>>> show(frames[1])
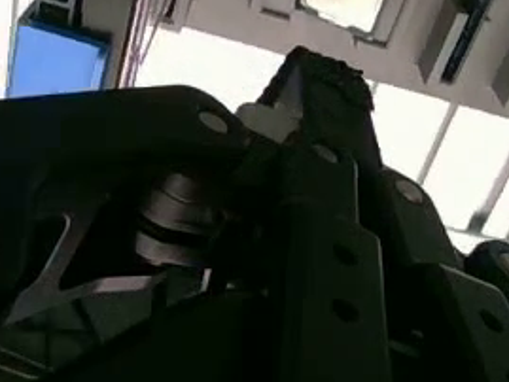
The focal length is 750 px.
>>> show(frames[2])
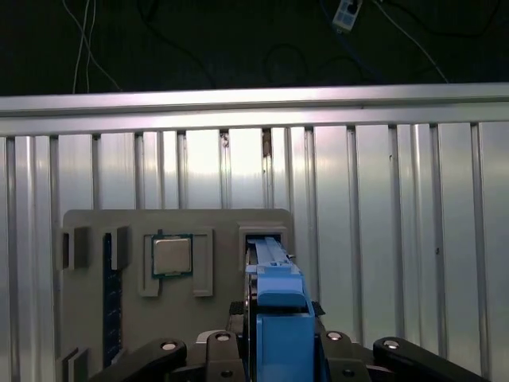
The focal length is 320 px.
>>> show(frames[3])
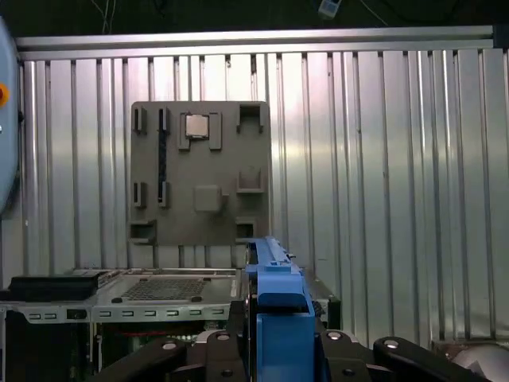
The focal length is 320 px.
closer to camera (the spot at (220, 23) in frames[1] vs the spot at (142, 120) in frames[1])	The spot at (142, 120) in frames[1]
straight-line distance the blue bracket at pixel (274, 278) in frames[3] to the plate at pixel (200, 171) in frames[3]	37 centimeters
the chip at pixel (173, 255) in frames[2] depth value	28 centimeters
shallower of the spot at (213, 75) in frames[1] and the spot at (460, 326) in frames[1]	The spot at (460, 326) in frames[1]
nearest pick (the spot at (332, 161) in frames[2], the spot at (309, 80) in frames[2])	The spot at (332, 161) in frames[2]
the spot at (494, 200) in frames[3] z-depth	49 centimeters
